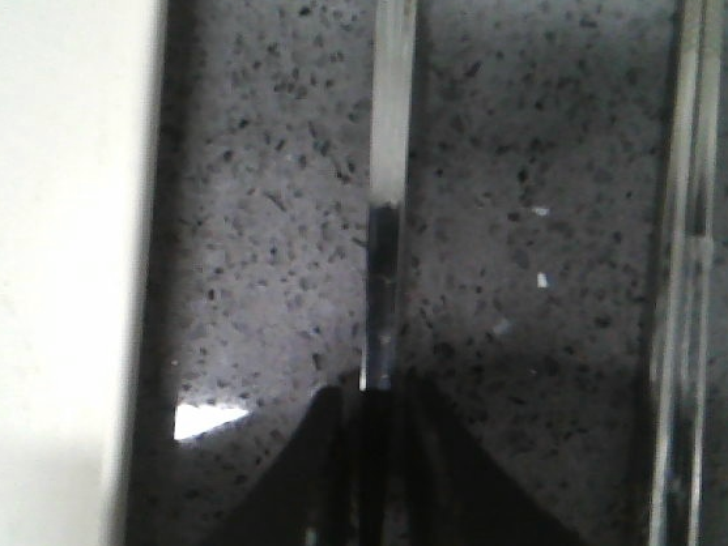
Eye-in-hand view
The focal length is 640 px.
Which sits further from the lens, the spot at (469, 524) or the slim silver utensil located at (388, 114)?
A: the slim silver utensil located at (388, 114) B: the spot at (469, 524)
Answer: A
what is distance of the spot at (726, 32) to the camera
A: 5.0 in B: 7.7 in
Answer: A
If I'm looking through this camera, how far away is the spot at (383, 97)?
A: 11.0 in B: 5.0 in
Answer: B
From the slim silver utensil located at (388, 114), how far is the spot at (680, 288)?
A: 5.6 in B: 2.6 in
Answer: B
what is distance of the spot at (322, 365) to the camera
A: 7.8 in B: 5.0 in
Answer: B
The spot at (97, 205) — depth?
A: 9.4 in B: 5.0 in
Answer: B
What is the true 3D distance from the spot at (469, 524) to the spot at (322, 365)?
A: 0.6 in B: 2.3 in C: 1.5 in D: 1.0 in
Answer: B
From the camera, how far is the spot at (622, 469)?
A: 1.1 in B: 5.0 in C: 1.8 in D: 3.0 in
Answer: B
